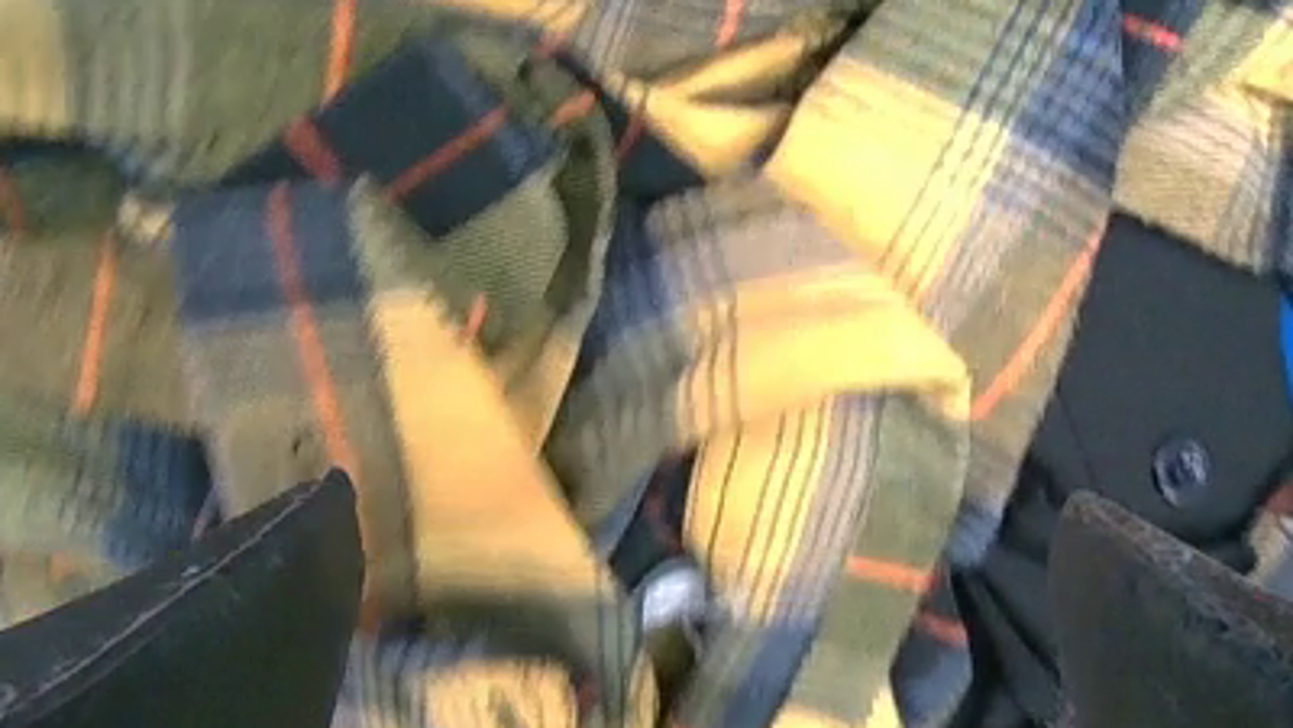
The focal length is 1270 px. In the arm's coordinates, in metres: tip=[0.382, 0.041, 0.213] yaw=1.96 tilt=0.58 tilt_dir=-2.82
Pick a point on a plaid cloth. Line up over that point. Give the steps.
Plaid cloth: pixel (531, 118)
Where the gripper would land: (691, 405)
Gap right in the picture: about -0.023 m
Gap up in the picture: about 0.042 m
Picture right, in the arm's axes = (cos(yaw), sin(yaw)) = (cos(1.96), sin(1.96)) = (-0.379, 0.925)
Picture up, in the arm's axes = (-sin(yaw), cos(yaw)) = (-0.925, -0.379)
Move = gap right * picture right + gap up * picture up = -0.023 * (-0.379, 0.925) + 0.042 * (-0.925, -0.379) = (-0.030, -0.037) m
Target = tip + move = (0.382, 0.041) + (-0.030, -0.037) = (0.352, 0.004) m
Length of the move = sqrt((-0.030)^2 + (-0.037)^2) = 0.048 m
Lined up before the move (within 0.02 m)? 0.048 >= 0.02, so no
